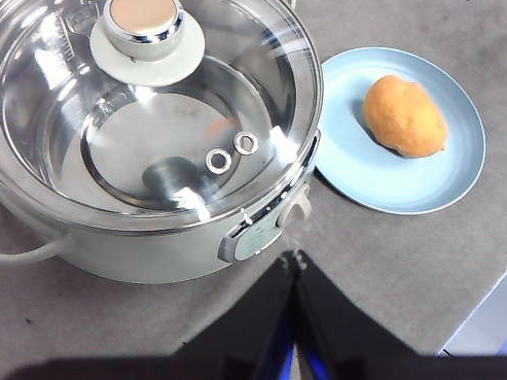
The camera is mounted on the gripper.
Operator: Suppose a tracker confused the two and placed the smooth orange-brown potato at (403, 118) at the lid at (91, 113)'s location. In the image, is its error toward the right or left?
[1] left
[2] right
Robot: [1]
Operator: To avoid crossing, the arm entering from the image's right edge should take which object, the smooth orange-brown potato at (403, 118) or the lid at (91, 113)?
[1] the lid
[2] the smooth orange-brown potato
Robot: [2]
